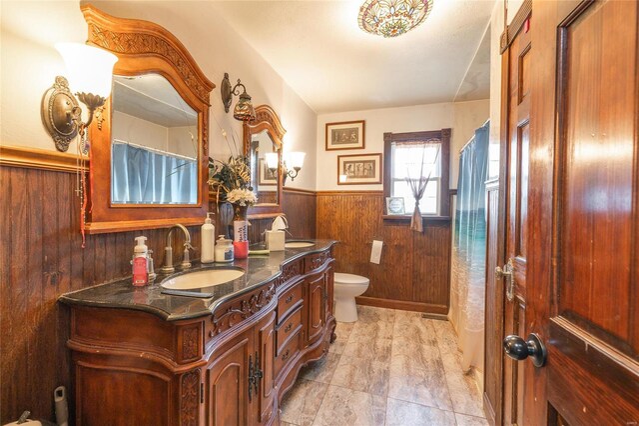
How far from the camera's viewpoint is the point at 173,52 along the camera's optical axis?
1424mm

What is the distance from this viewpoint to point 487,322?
173cm

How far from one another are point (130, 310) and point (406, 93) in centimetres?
305

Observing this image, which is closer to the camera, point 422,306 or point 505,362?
point 505,362

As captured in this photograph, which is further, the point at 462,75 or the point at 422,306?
the point at 422,306

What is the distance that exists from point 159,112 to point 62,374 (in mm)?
1167

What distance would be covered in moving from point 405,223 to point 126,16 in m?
3.02

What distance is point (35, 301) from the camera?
93cm

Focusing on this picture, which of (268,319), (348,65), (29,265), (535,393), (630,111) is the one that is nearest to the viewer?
(630,111)

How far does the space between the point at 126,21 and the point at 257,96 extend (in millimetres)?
1138

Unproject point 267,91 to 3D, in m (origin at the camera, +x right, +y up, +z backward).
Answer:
(-0.46, 1.06, -2.40)

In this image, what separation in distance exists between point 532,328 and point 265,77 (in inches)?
95.5

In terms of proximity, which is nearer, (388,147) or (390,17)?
(390,17)

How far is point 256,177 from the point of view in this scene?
7.41 feet

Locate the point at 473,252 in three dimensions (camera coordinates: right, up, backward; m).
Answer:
(1.16, -0.30, -2.07)

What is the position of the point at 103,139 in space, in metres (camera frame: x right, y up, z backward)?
(-0.87, 0.30, -1.11)

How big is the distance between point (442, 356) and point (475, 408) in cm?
60

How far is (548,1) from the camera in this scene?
64 cm

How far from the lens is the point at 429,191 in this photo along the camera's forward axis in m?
3.30

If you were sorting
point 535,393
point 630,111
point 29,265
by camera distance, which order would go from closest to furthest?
point 630,111, point 535,393, point 29,265

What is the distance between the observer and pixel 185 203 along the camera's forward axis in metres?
1.53

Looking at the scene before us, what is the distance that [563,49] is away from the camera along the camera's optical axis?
581mm

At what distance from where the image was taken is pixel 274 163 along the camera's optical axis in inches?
98.3
